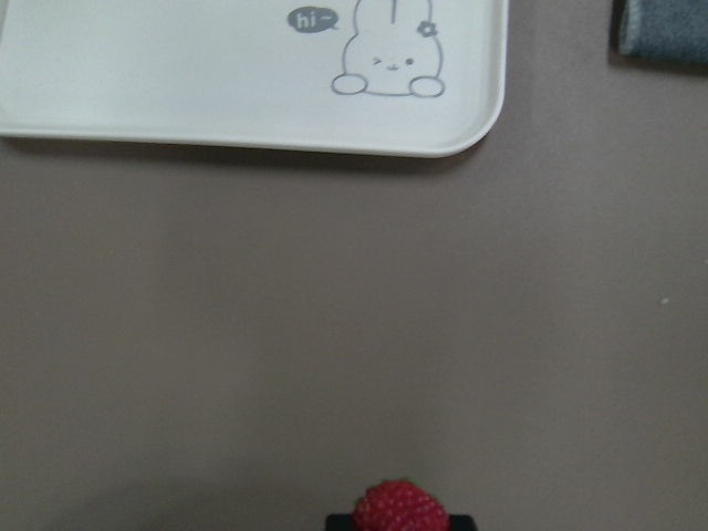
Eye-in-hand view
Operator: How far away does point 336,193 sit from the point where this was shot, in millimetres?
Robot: 270
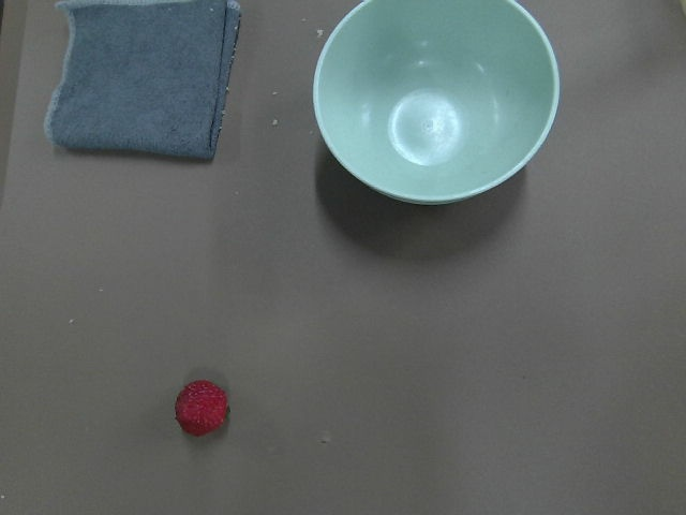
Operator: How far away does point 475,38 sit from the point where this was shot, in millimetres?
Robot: 303
